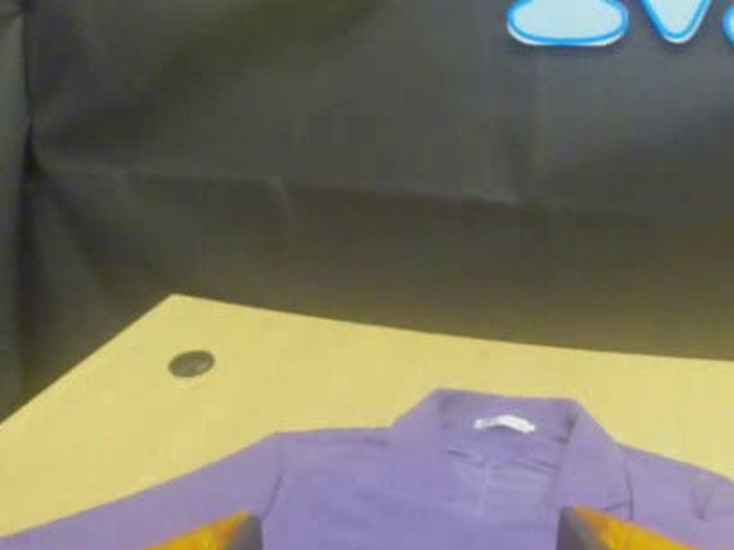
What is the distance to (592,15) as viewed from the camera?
46.8 cm

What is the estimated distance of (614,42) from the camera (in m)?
0.469

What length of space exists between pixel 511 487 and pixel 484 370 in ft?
0.594

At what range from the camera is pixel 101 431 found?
52.9cm

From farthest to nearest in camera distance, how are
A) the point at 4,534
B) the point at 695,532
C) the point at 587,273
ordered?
the point at 587,273 > the point at 4,534 > the point at 695,532

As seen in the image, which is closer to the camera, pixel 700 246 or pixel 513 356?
pixel 700 246

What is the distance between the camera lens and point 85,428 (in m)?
0.535

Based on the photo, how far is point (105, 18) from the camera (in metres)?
0.722

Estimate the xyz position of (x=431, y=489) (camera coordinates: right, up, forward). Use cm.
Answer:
(5.0, -19.7, 43.5)

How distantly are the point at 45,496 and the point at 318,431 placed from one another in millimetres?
269

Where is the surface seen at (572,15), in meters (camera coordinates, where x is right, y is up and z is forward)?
(0.194, 0.283, 0.478)

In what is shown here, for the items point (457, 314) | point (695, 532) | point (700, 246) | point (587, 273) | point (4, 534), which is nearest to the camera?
point (695, 532)

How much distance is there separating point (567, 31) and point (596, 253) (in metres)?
0.257

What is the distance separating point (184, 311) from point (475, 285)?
40.4 centimetres

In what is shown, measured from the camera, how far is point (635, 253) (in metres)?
0.542

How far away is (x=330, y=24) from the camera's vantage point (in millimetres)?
593

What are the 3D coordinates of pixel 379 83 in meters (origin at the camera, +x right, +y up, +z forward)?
(0.012, 0.236, 0.599)

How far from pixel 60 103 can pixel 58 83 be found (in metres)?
0.038

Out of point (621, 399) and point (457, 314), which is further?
point (457, 314)

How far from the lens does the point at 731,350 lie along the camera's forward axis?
0.534 meters

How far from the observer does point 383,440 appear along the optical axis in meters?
0.489

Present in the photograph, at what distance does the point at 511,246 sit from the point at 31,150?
2.789 ft

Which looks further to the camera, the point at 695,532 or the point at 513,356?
the point at 513,356
